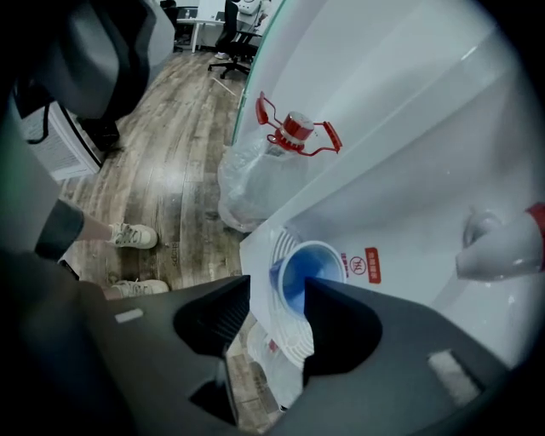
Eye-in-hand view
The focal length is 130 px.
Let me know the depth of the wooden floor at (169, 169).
approximately 55.8 cm
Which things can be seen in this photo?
Gripper jaws, cup-like object, clear container with red handles, shoes, office chair, floor
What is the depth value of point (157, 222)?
approximately 47.8 cm
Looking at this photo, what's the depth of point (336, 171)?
approximately 10.0 cm
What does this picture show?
A wide-angle view from a gripper shows its dark jaws beside a blue-and-white cup-like object, with a white surface on one side and an office floor on the other.
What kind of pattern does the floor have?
The floor has a wood-grain plank pattern.
